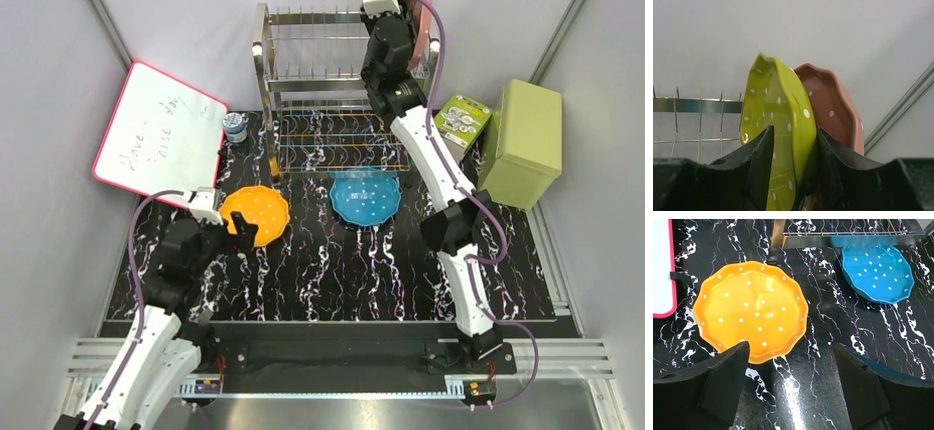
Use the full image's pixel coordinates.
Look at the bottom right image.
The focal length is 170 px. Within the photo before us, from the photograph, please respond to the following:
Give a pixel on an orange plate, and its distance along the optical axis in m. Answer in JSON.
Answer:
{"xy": [751, 315], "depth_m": 0.309}

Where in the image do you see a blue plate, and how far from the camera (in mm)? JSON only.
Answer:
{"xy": [876, 272], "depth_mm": 423}

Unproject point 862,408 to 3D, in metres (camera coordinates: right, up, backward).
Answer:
(0.038, -0.045, -0.093)

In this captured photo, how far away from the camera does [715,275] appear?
30.3 cm

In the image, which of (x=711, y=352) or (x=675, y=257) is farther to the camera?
(x=675, y=257)

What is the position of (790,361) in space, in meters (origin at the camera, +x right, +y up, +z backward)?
(-0.007, -0.064, -0.308)

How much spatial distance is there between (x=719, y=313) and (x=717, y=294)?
0.036 metres

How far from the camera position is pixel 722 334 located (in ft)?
0.936

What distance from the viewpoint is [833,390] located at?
12.12 inches

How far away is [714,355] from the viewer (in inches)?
11.09

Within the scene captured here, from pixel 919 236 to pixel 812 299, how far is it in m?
0.316

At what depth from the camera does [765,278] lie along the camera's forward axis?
340 mm

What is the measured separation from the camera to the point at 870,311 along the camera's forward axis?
0.388 m

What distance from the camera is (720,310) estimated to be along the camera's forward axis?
29.8 cm

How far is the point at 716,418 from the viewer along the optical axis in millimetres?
89

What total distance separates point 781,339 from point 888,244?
332mm

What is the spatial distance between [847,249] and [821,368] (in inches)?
11.32

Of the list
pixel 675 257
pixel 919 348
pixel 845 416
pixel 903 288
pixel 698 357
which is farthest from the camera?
pixel 903 288

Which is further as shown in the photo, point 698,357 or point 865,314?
point 865,314
